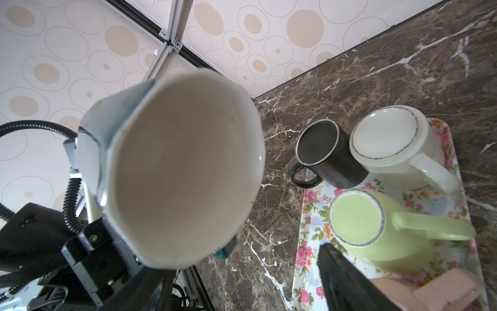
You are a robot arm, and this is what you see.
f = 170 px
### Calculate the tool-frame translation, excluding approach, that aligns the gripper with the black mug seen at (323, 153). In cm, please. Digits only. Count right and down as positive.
+11.1, +2.6

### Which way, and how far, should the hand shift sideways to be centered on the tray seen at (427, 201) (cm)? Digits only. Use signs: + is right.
+22.7

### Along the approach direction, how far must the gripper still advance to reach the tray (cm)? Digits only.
11.1

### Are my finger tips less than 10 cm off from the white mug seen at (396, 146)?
no

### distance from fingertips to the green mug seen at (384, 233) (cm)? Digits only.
14.4

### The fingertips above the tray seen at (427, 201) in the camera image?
no

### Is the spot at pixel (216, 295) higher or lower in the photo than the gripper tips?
lower

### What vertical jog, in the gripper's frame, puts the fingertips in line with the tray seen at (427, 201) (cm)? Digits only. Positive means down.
+6.0

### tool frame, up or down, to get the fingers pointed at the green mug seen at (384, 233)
down

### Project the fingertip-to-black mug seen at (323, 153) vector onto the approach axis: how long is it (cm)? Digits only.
16.9

